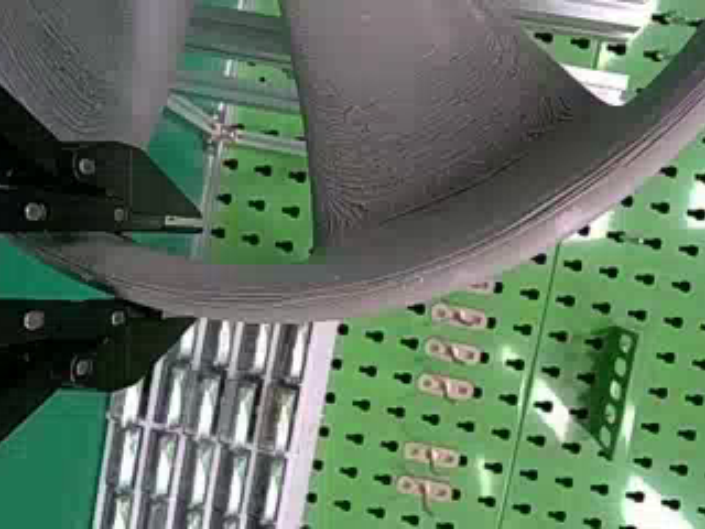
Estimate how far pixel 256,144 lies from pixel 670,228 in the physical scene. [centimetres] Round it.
58 centimetres
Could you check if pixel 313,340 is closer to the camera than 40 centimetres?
nope
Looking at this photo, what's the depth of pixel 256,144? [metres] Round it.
0.66 metres
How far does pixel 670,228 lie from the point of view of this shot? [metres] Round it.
0.61 metres
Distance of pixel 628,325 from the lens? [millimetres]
620 millimetres
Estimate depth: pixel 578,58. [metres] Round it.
0.62 metres
